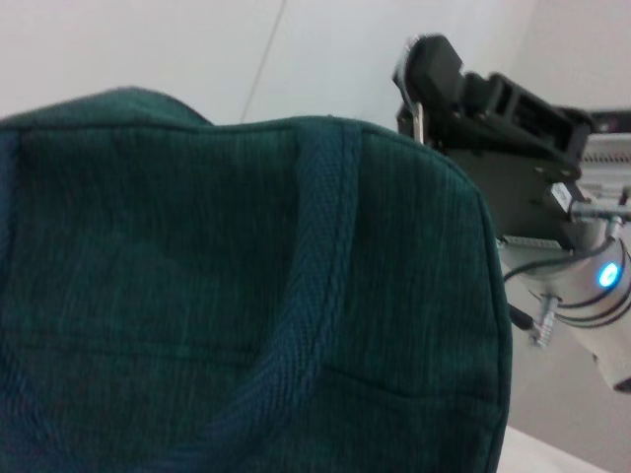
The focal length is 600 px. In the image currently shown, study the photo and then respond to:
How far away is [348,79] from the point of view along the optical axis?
0.775 metres

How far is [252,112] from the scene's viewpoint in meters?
0.638

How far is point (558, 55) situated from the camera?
1348mm

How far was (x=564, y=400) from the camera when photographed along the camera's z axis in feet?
4.242

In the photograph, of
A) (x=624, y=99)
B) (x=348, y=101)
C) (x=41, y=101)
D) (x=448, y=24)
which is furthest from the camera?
(x=624, y=99)

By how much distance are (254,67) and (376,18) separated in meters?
0.241

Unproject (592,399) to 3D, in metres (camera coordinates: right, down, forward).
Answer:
(0.595, 0.339, 1.277)

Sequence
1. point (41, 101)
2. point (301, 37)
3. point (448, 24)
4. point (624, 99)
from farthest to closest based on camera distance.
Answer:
point (624, 99) > point (448, 24) > point (301, 37) > point (41, 101)

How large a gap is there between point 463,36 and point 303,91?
0.474 metres

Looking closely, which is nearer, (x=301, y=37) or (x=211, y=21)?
(x=211, y=21)

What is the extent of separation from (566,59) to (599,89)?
9.8 centimetres

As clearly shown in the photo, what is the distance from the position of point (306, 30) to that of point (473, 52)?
558mm

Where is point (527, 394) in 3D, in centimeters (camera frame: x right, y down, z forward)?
(47.4, 33.9, 131.5)

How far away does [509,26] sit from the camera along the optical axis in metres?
1.229

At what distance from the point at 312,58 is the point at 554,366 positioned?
94.0cm

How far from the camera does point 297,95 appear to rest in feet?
2.275

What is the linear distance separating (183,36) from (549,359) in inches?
43.18

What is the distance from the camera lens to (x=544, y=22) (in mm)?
1356

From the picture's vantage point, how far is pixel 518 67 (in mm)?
1368

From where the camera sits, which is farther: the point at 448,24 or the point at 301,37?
the point at 448,24

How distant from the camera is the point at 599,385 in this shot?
127.2 cm

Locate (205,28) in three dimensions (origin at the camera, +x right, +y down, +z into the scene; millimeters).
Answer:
(-92, -187, 536)

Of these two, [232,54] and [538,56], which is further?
[538,56]
